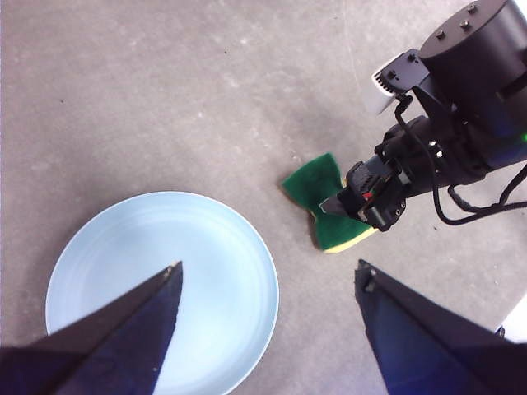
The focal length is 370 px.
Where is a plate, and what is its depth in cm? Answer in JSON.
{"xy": [151, 230], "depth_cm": 38.2}
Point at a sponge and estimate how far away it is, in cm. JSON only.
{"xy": [315, 181], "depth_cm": 44.4}
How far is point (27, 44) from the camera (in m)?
0.47
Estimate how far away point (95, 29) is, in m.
0.51
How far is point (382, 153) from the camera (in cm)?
35.3
